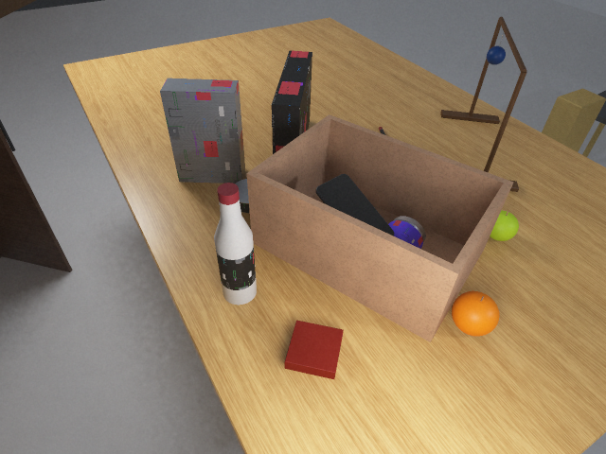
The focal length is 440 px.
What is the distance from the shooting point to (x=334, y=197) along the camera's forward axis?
30.96 inches

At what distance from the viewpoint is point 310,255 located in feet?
2.541

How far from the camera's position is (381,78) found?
56.40 inches

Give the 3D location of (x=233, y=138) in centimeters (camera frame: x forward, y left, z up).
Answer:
(92.2, 14.7, 18.7)

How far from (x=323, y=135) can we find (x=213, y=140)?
0.767 feet

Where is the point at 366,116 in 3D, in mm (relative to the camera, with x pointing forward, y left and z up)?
(1247, -183, 315)

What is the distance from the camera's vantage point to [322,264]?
2.516 ft

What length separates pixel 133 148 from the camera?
3.603 feet

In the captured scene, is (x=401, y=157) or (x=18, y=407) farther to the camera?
(x=18, y=407)

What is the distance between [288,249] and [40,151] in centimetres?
217.2

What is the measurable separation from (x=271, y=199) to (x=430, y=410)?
411 mm

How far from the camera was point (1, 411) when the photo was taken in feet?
4.444

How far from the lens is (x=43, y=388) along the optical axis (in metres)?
1.413

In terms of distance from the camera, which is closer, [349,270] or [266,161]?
[349,270]

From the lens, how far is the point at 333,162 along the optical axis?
0.955 meters

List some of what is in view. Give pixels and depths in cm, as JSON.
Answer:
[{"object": "box", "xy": [292, 99], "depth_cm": 90.3}, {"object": "bottle", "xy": [234, 249], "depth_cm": 66.1}, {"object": "ball", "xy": [495, 55], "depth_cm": 104.1}]

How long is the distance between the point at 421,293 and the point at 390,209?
30.8 cm

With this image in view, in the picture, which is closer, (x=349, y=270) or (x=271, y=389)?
(x=271, y=389)
